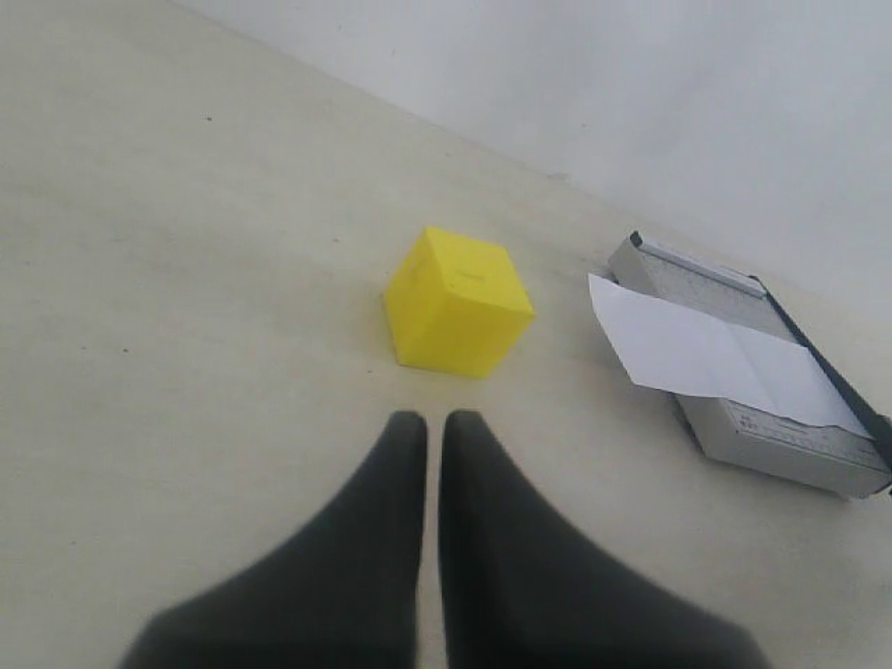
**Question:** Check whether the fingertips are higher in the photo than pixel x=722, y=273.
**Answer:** No.

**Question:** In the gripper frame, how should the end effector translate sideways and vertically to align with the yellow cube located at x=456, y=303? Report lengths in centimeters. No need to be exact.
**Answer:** Shift 1 centimeter right and 6 centimeters down.

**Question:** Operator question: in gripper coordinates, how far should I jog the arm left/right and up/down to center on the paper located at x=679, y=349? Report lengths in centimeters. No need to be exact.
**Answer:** You'd move 19 centimeters right and 14 centimeters down.

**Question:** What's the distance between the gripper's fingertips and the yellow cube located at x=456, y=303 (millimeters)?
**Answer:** 246 millimeters away.

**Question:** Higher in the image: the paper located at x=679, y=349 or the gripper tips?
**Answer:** The paper located at x=679, y=349 is higher in the image.

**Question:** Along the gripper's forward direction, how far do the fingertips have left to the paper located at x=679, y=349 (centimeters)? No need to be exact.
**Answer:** The paper located at x=679, y=349: 36 centimeters.

